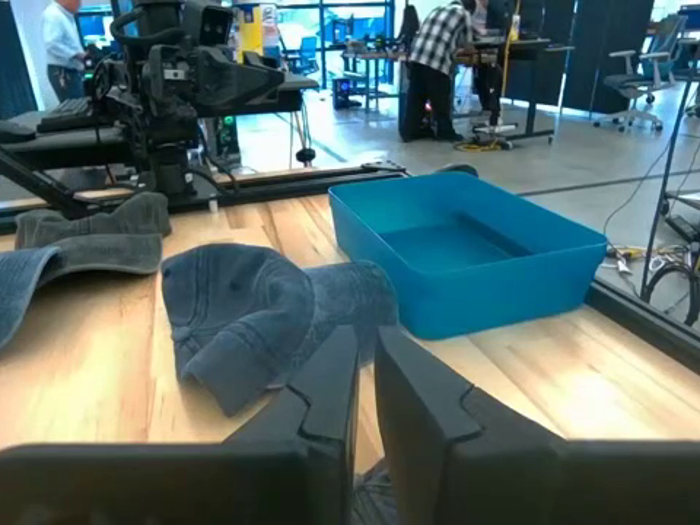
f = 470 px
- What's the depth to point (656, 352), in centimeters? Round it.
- It's roughly 39 cm from the lens.
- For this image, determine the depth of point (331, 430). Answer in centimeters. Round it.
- Looks like 6 cm.
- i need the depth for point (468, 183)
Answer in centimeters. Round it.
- Roughly 60 cm.
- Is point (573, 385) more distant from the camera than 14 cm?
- yes
